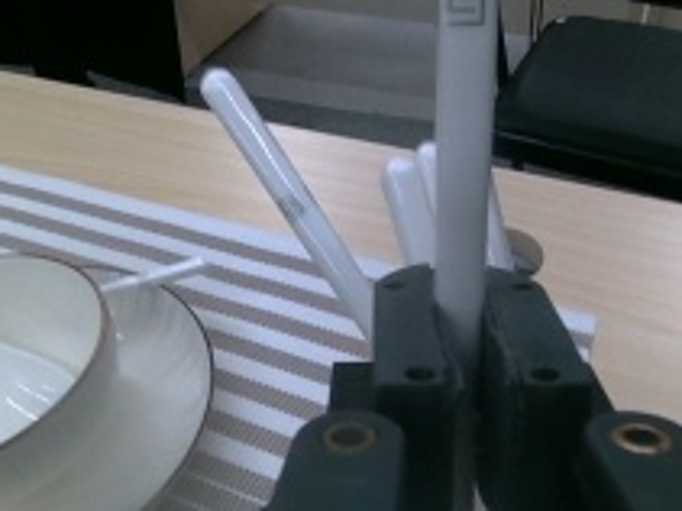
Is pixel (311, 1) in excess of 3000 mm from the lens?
no

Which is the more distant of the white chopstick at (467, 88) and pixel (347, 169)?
pixel (347, 169)

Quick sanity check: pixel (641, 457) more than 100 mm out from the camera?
no

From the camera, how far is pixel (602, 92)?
~968 mm

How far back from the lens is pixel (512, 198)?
~452 mm

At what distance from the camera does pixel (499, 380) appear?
~82 mm

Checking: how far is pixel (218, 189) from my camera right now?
~485 mm

